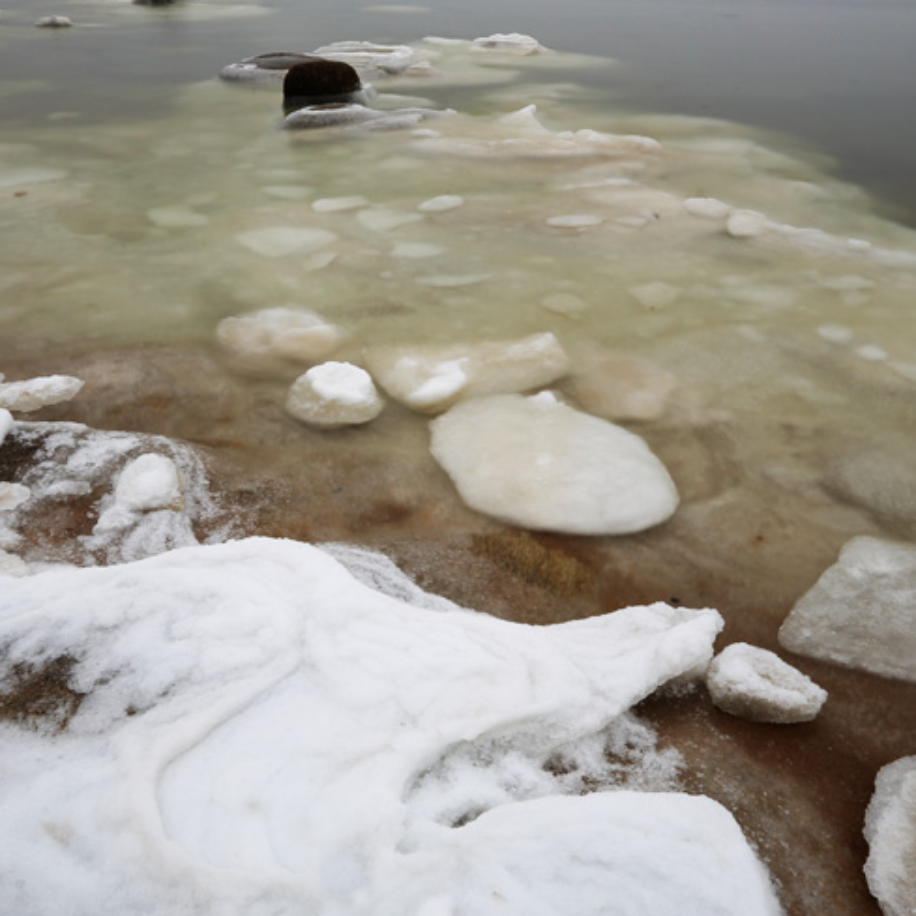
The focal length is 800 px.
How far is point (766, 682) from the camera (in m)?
1.604
